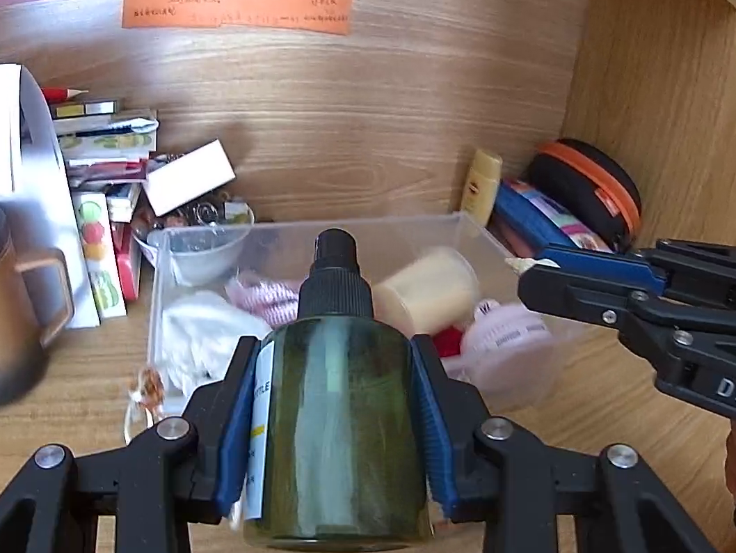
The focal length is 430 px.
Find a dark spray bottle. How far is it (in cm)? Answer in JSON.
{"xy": [335, 478], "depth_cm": 7.0}
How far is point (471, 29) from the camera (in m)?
0.408
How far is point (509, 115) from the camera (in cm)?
48.0
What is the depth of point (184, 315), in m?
0.208
